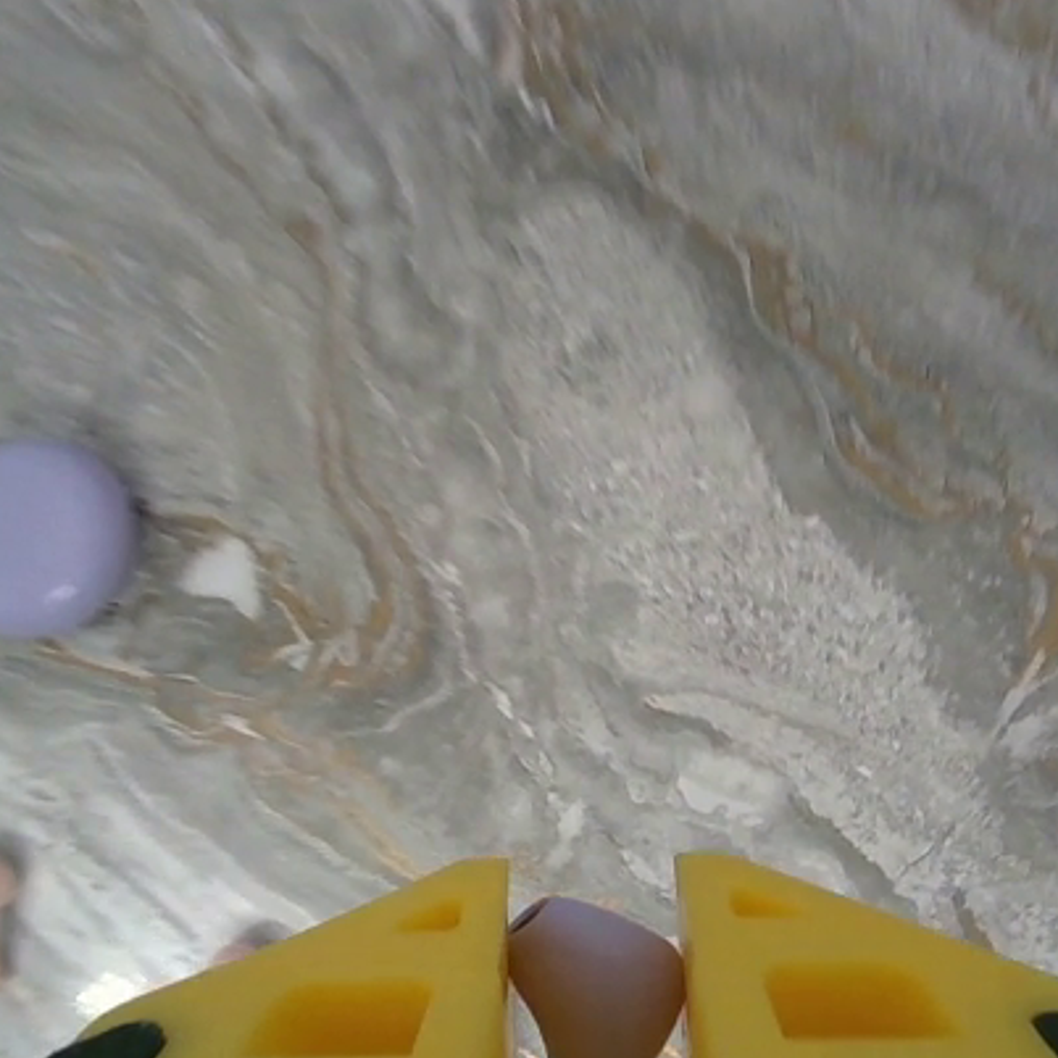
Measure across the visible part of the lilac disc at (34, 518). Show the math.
Real span: about 4.8 cm
Endpoints: (34, 440), (34, 638)
Apparent span = 638 - 440 = 198 px
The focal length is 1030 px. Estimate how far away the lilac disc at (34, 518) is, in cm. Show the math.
Depth = focal length * real span / apparent span = 1030 * 4.8 / 198 = 25.0 cm
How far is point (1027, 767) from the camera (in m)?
0.229
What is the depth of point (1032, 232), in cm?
24.4
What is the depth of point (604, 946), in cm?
9.4
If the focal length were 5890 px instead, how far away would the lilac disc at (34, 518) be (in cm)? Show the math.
Depth = focal length * real span / apparent span = 5890 * 4.8 / 198 = 142.8 cm
